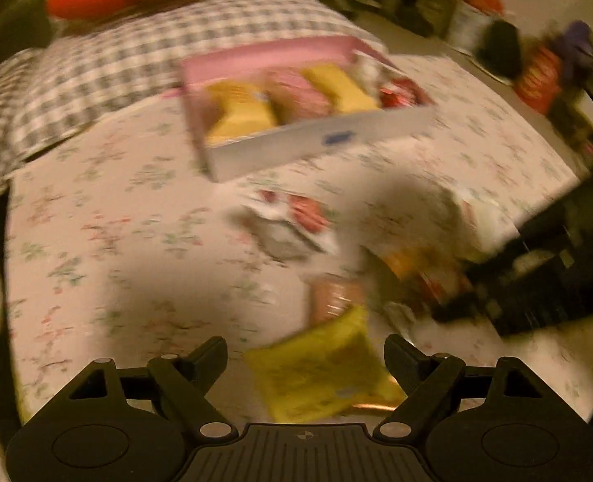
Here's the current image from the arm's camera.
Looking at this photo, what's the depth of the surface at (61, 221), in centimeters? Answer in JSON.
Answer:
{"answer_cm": 24}
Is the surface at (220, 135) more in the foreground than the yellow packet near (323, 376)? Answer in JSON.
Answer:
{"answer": false}
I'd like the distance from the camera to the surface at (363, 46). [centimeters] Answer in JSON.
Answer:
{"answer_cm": 37}
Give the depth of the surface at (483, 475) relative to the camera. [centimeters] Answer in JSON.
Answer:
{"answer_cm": 4}
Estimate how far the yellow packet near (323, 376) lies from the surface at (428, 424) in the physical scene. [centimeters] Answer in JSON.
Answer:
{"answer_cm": 12}
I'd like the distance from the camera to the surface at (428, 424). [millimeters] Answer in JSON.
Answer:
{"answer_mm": 59}
